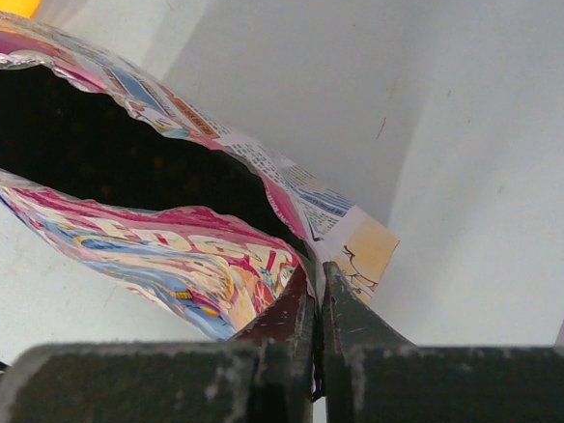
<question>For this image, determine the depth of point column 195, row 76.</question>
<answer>About 0.477 m.</answer>
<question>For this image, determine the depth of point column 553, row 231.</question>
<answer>About 0.400 m.</answer>
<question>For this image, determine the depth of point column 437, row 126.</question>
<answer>About 0.433 m.</answer>
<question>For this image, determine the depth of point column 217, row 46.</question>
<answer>About 0.480 m.</answer>
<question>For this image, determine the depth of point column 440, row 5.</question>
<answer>About 0.456 m.</answer>
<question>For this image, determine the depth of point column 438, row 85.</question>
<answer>About 0.441 m.</answer>
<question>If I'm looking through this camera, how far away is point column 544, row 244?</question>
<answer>About 0.399 m from the camera.</answer>
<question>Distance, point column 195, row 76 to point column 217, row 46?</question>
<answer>About 0.043 m, straight-line.</answer>
